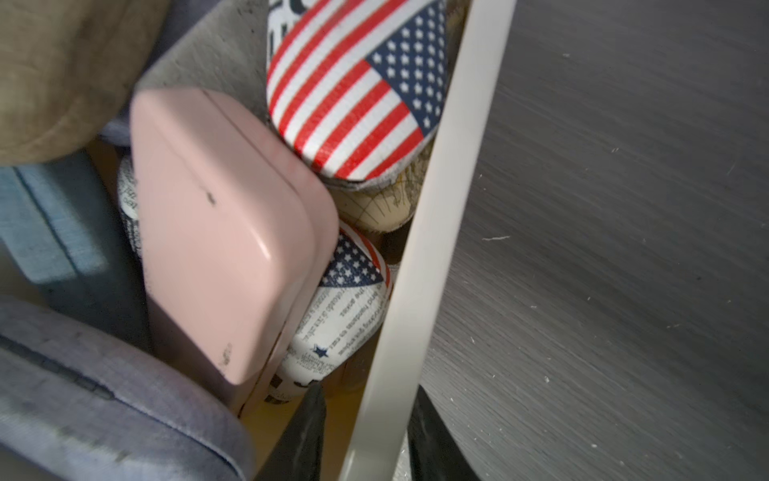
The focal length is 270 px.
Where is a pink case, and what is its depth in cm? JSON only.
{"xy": [233, 254], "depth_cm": 7.0}
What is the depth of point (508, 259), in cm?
23.6
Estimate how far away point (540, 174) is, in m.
0.242
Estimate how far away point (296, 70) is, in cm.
7.8
